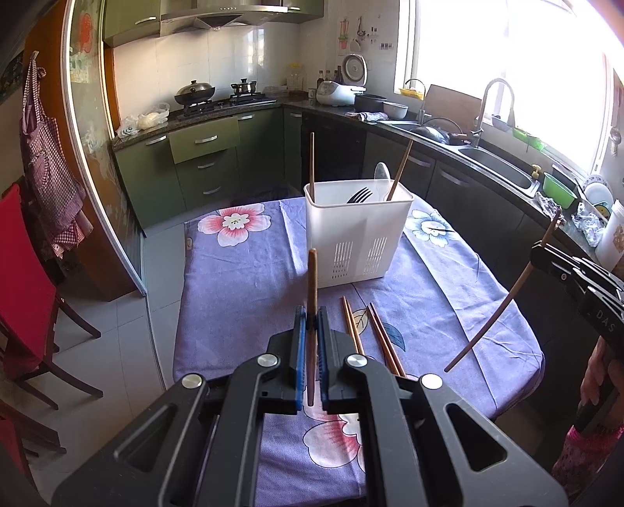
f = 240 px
Query: How do the spot at (333, 80) and the spot at (394, 292) compare, which is closer to the camera?
Result: the spot at (394, 292)
Query: Please estimate how far the spot at (215, 117) lies from the spot at (350, 258).
Result: 59.8 in
Query: Check the photo: how much farther is the spot at (363, 149) than the spot at (350, 258)?
Result: 29.8 in
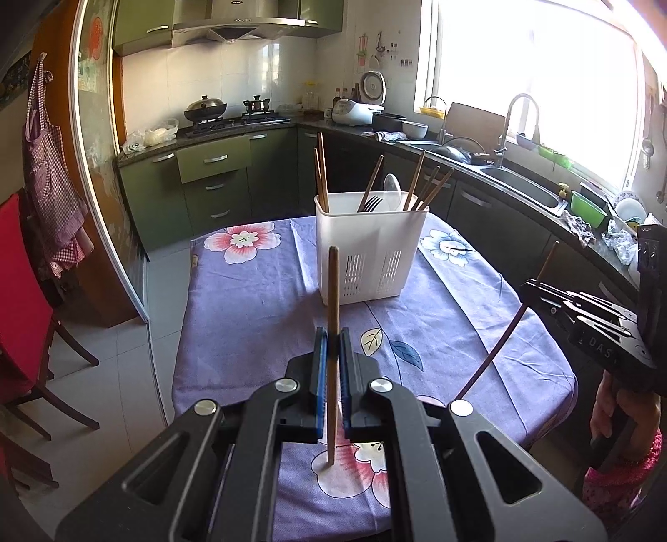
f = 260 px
Query: How do the spot at (447, 159) and the spot at (245, 102) compare, which is closer to the camera?
Result: the spot at (447, 159)
Query: Please estimate how far the spot at (447, 159) lies from the spot at (130, 221).
Result: 73.3 in
Query: Check the photo: how much farther is the spot at (144, 100) than the spot at (476, 333)?
Result: 34.5 in
